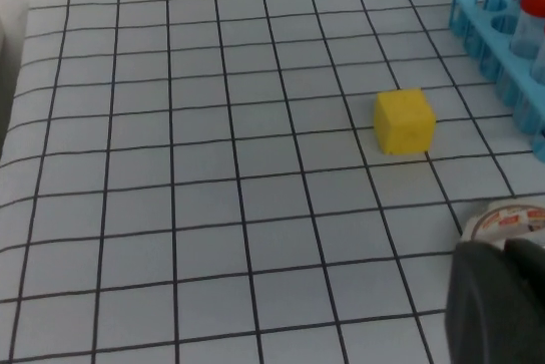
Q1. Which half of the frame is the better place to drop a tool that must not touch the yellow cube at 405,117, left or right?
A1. left

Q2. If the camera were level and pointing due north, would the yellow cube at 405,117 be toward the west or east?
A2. east

